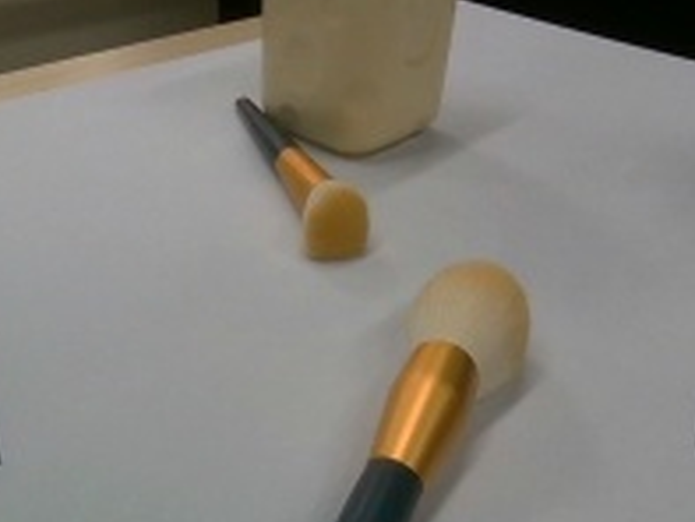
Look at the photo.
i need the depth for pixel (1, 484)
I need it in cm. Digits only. 21.2
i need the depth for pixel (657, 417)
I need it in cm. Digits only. 26.3
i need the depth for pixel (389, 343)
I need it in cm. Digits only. 28.3
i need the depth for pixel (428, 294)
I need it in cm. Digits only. 25.7
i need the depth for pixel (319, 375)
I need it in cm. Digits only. 26.4
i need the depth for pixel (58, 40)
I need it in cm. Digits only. 159.6
